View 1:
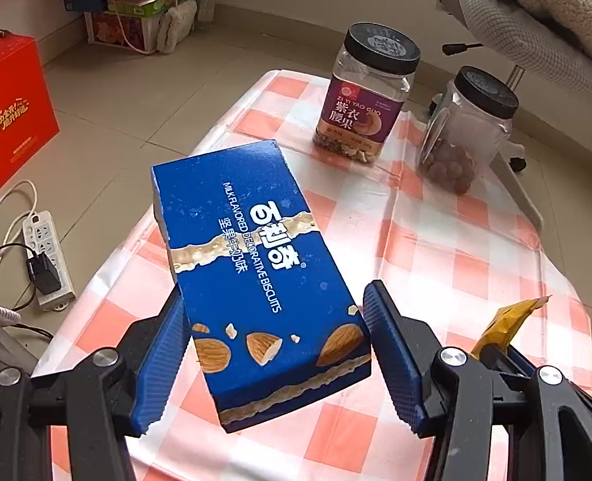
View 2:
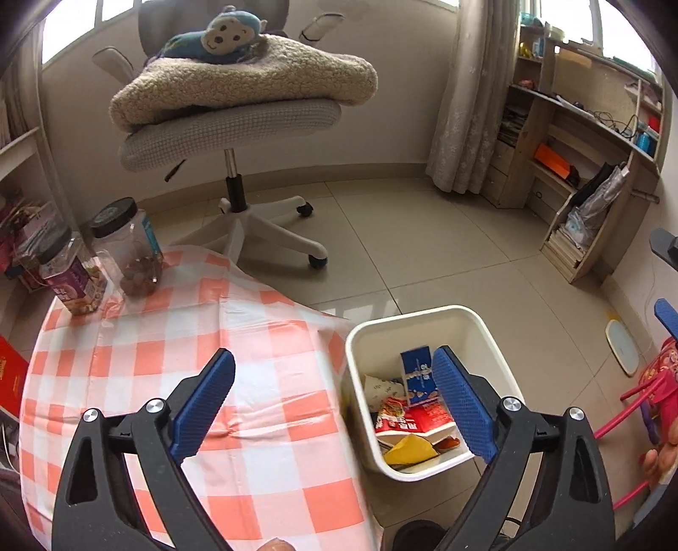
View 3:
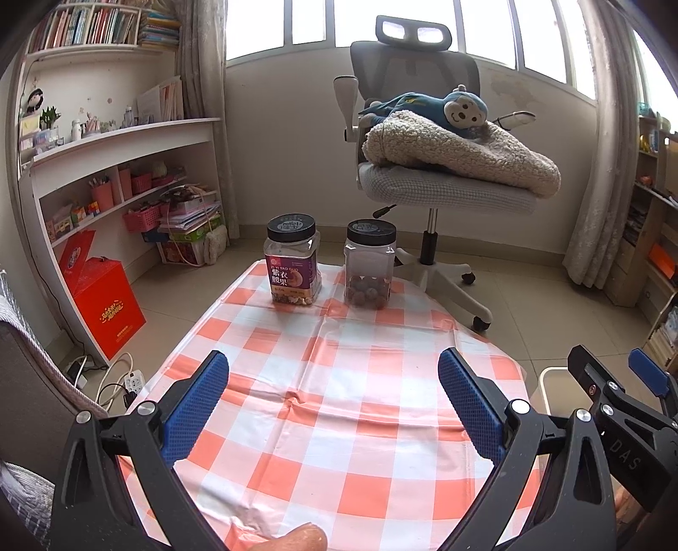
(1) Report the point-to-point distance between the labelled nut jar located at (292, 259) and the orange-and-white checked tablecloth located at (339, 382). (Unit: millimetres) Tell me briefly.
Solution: Close to 238 millimetres.
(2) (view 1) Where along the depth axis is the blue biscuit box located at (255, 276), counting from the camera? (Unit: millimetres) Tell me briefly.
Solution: Somewhere near 116 millimetres.
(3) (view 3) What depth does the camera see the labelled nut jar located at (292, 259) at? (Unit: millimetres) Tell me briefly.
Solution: It's roughly 485 millimetres from the lens.
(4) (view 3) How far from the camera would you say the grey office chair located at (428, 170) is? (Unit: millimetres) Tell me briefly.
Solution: The camera is 536 millimetres from the grey office chair located at (428, 170).
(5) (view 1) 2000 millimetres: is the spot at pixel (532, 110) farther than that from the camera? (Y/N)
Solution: N
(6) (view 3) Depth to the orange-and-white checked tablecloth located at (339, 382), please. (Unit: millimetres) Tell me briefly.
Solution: It's roughly 384 millimetres from the lens.
